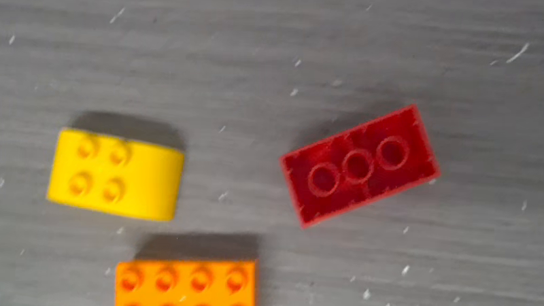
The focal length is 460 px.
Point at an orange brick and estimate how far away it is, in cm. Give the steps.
Position in the image: (177, 298)
Endpoints: (115, 299), (255, 301)
Span in the image = sqrt((255 - 115)^2 + (301 - 299)^2) = 140 px
Physical span: about 6.2 cm
Distance = focal length * physical span / span in the image = 460 * 6.2 / 140 = 20.4 cm
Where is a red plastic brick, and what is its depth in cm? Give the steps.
Position in the image: (377, 160)
Endpoints: (290, 192), (428, 140)
Span in the image = sqrt((428 - 290)^2 + (192 - 140)^2) = 147 px
Physical span: about 6.2 cm
Distance = focal length * physical span / span in the image = 460 * 6.2 / 147 = 19.4 cm
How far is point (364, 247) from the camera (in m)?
0.213
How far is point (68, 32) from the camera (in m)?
0.238
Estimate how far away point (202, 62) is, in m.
0.229
